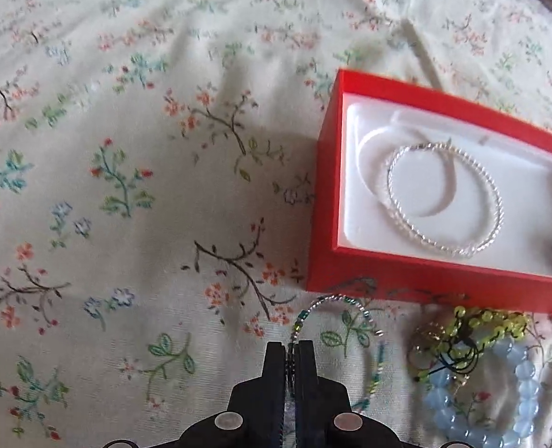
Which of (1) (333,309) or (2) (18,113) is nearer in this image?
(1) (333,309)

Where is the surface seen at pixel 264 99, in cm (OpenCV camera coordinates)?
(-0.8, -7.7, 20.5)

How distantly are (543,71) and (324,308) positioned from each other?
410mm

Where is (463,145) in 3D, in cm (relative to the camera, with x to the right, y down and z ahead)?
(10.0, -4.4, 16.4)

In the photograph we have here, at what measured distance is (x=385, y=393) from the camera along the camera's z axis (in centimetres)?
14.4

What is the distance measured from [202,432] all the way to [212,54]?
0.227 meters

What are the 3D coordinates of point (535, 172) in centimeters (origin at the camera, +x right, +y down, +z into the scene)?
(15.0, -3.4, 16.1)

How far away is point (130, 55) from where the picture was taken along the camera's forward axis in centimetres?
21.3

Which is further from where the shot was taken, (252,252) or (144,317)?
(252,252)

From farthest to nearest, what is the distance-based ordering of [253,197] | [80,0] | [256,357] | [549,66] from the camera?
[549,66] → [80,0] → [253,197] → [256,357]

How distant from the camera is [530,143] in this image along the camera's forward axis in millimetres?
161

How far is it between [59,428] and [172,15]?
0.978 ft

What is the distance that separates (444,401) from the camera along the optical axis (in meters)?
0.144

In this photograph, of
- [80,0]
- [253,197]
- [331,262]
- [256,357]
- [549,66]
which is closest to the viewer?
[331,262]

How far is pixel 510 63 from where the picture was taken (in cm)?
30.5

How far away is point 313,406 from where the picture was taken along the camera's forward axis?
0.080 m

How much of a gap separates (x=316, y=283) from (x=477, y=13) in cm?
37.6

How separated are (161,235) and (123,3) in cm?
26.1

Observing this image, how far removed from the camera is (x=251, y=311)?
152 millimetres

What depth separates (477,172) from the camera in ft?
0.521

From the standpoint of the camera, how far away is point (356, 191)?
0.148 meters

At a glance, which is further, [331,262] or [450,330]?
[450,330]

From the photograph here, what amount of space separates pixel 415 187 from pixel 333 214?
0.060m
